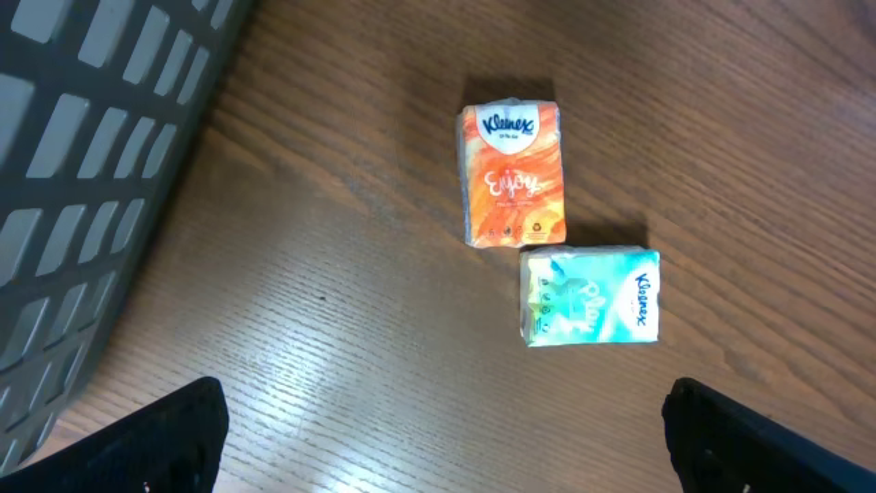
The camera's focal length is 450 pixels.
> Suppose the image is a map with north at the bottom. Is the orange Kleenex pack north of the green packet at pixel x=589, y=286?
no
> To centre the green packet at pixel x=589, y=286 in a zoomed-in view, which direction should the view window pan, left or right?
right
